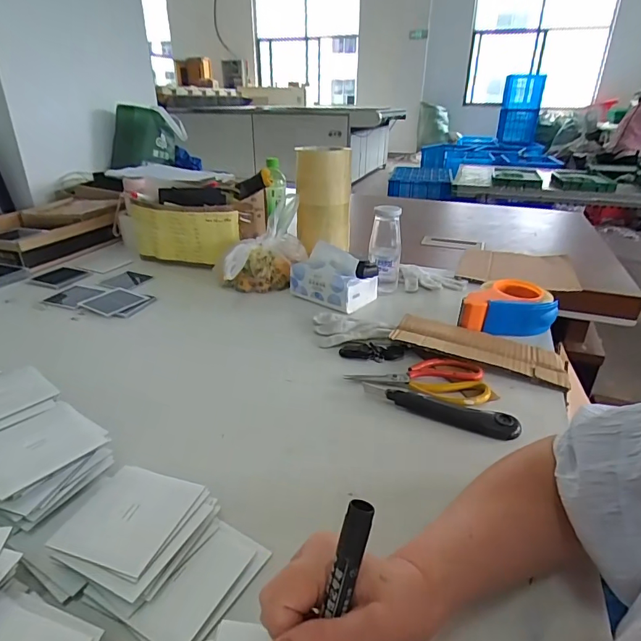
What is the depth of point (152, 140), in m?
1.396
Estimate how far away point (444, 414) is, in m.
0.527
